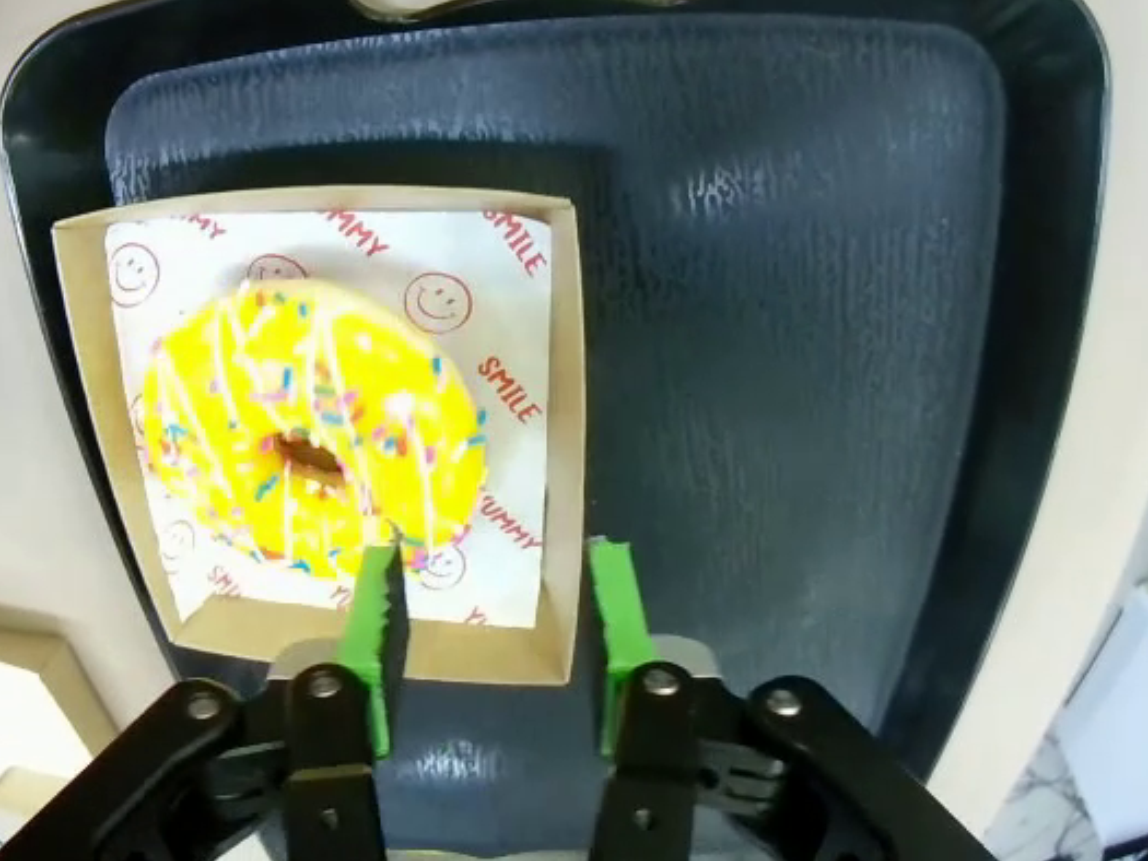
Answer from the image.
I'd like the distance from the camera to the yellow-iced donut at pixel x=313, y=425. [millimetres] ~189 mm.
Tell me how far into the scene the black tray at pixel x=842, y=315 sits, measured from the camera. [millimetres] ~202 mm.
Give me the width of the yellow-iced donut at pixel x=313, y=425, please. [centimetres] ~9.0 cm.
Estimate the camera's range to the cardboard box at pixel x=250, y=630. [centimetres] ~24.1 cm.
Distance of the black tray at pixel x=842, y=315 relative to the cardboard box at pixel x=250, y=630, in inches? ~8.0 in.
